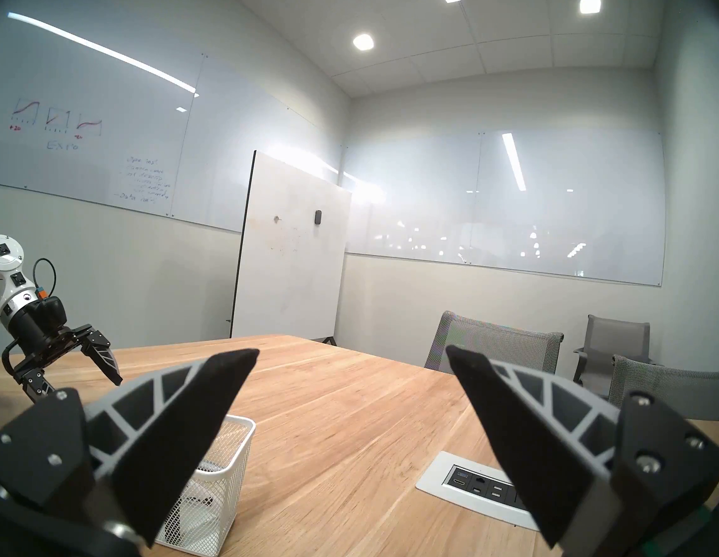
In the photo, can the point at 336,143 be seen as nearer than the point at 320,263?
No

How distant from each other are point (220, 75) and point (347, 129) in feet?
5.39

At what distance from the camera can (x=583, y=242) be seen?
7.095 feet

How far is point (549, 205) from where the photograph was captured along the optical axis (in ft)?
7.56

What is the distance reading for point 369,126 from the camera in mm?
3246

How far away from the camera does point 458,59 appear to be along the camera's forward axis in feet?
8.17

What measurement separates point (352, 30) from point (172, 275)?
7.957 feet

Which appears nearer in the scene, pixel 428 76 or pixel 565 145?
pixel 565 145

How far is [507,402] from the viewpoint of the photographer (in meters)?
0.08

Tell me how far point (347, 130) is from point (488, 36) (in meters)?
1.74

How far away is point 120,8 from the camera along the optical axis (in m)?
1.33

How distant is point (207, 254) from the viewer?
2182 mm

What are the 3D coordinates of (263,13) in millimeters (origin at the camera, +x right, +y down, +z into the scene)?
(-780, -2182, 2150)

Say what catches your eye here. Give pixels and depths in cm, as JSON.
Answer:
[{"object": "holder", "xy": [209, 508], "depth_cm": 22.7}]

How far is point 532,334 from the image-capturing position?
1004mm

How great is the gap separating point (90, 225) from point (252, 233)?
101.9 cm

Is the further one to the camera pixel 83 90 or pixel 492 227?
pixel 492 227

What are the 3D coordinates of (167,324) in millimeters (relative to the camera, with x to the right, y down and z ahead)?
(-1315, 320, 1982)
